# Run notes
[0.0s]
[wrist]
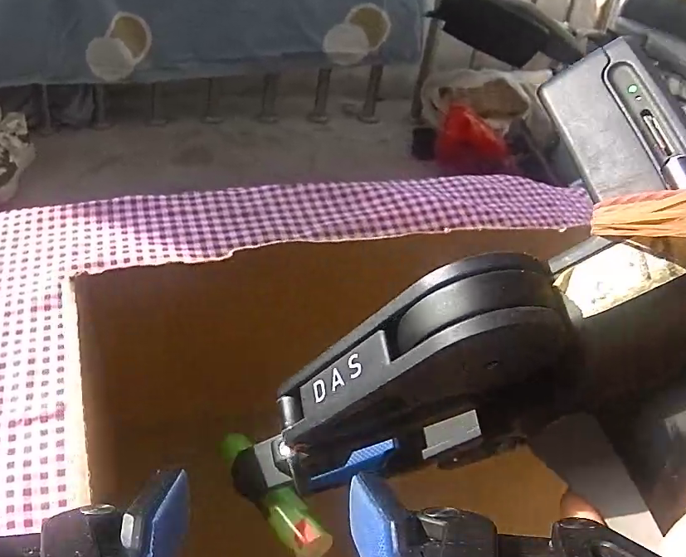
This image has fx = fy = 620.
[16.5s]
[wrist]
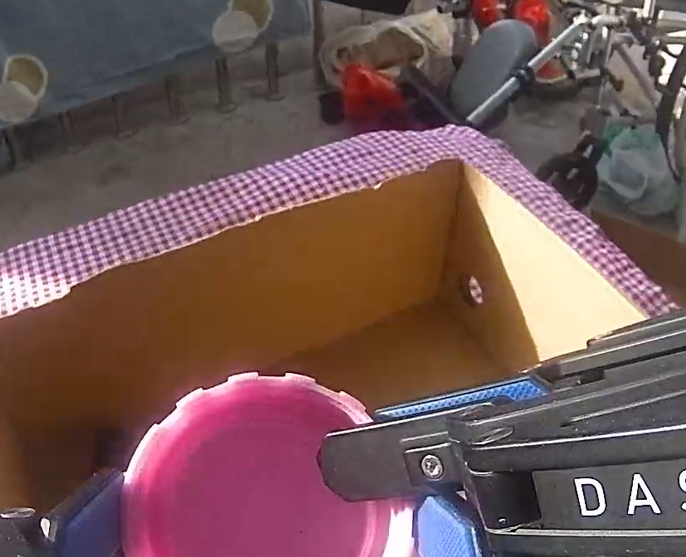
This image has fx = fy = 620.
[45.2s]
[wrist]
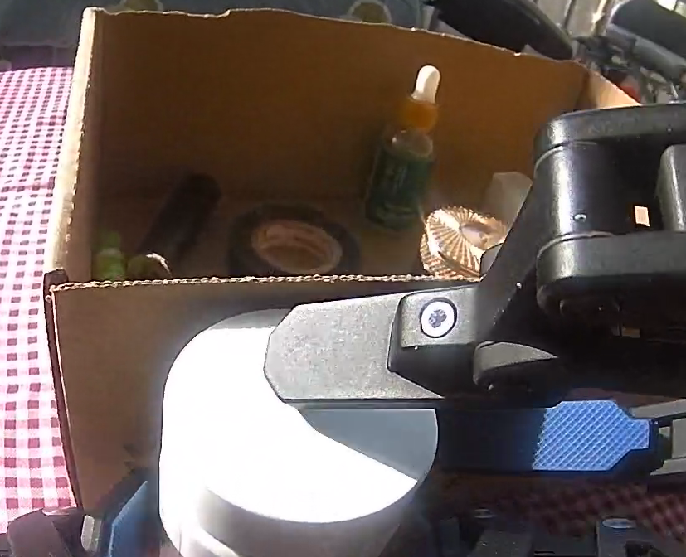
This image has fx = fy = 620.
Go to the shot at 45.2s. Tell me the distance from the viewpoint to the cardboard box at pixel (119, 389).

5.1 in from the camera.

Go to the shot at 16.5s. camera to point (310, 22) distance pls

The depth is 59.7 in.

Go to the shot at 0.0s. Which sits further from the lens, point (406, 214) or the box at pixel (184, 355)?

point (406, 214)

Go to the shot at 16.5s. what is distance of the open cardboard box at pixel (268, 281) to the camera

I'd estimate 12.9 in.

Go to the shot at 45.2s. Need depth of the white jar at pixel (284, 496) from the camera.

Approximately 3.6 in.

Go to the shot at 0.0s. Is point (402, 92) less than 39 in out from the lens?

No.

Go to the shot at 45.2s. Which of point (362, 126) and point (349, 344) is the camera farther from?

Point (362, 126) is further away.

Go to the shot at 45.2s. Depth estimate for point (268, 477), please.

Approximately 3.7 in.

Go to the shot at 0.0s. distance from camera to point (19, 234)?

Point (19, 234) sits about 15.7 in away.

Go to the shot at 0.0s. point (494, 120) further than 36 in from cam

Yes.

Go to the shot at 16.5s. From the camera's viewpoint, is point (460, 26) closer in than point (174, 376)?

No.

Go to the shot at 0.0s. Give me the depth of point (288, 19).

Roughly 53.2 in.

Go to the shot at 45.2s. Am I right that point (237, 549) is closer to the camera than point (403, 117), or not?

Yes.

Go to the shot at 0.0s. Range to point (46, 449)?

It's roughly 10.9 in from the lens.

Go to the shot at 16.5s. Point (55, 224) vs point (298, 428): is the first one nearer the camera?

No.

